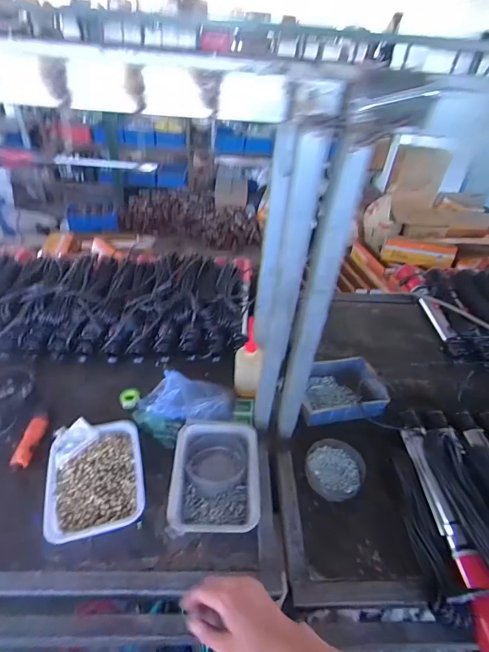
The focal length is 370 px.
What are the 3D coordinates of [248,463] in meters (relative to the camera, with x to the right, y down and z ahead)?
(0.011, 0.327, 0.884)

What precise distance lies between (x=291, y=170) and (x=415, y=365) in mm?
852

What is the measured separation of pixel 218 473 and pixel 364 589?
1.242 ft

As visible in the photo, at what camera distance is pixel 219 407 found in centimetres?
97.1

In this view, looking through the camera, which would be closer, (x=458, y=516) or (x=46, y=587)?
(x=46, y=587)

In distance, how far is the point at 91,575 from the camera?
0.711m

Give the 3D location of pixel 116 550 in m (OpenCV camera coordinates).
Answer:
(-0.260, 0.456, 0.751)

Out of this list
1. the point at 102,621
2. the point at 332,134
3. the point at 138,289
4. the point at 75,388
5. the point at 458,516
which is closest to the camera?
the point at 332,134

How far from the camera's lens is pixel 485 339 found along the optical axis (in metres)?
1.355

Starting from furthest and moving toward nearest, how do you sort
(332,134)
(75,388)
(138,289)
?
(138,289) > (75,388) > (332,134)

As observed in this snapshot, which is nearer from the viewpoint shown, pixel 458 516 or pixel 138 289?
pixel 458 516

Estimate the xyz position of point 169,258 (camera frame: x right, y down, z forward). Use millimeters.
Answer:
(-284, -257, 1408)

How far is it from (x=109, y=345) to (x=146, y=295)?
0.684 ft

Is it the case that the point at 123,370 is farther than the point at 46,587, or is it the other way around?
the point at 123,370

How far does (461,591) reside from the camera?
68.7cm

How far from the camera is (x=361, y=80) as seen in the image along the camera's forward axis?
0.475 meters

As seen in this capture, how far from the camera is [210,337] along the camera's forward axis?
1.207 metres

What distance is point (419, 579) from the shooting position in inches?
28.98

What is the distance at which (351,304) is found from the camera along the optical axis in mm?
1642

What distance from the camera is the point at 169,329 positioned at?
3.916ft

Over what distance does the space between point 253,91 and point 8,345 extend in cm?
102.1

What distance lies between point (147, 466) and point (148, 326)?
1.450ft

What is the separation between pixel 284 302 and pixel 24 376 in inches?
29.72
